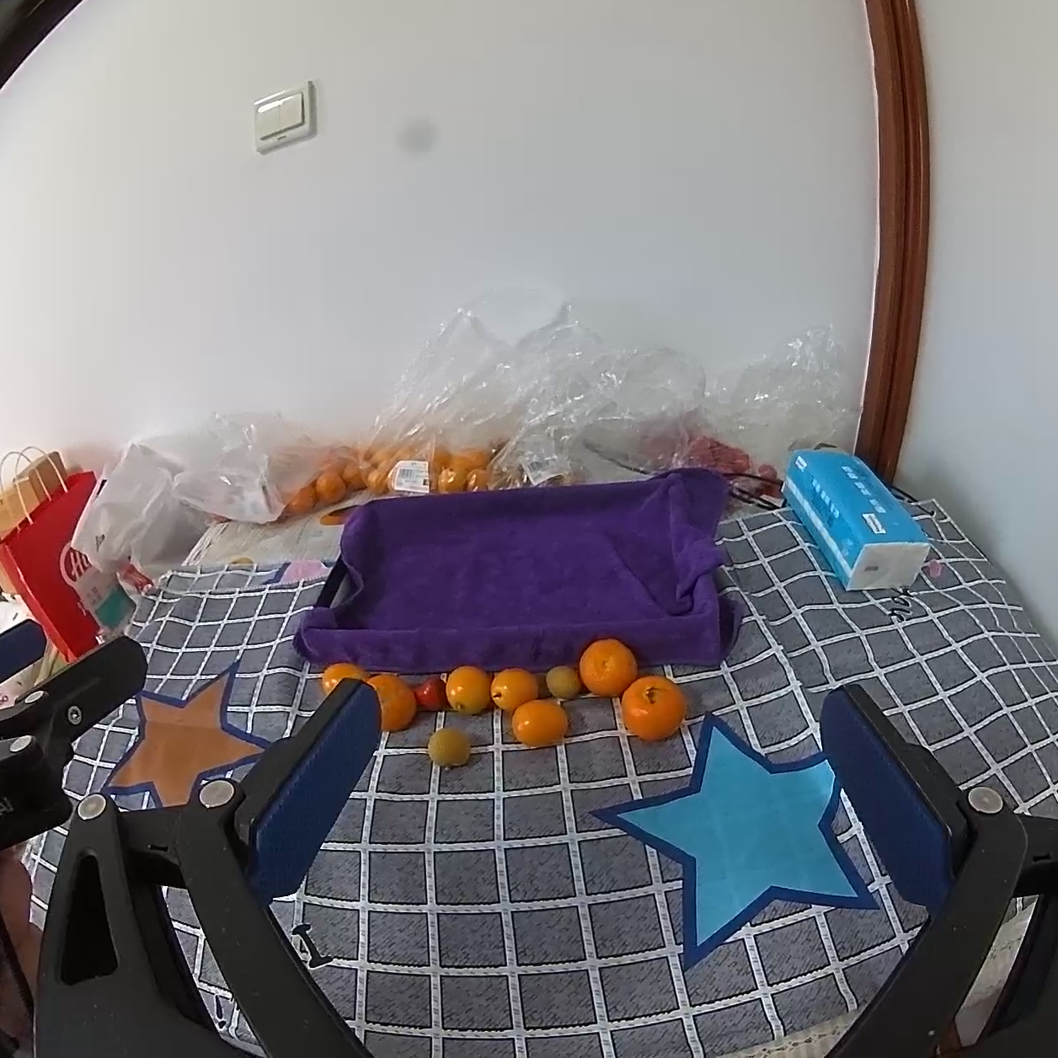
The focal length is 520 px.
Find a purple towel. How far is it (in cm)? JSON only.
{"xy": [490, 580], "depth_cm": 45.7}
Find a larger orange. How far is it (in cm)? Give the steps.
Location: (607, 668)
Opposite edges: (586, 688), (627, 648)
Span in pixels = √((627 − 586)² + (688 − 648)²) = 57 px
Real span ≈ 3.9 cm
Depth = focal length × real span / span in pixels = 520 × 3.9 / 57 = 35.6 cm
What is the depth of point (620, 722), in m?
0.336
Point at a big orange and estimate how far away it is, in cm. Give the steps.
Location: (654, 706)
Opposite edges: (629, 732), (676, 684)
Span in pixels = √((676 − 629)² + (732 − 684)²) = 67 px
Real span ≈ 4.2 cm
Depth = focal length × real span / span in pixels = 520 × 4.2 / 67 = 32.6 cm
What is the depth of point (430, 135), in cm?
45.2
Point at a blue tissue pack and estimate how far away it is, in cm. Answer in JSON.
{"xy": [860, 527], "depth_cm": 40.3}
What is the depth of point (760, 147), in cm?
48.7
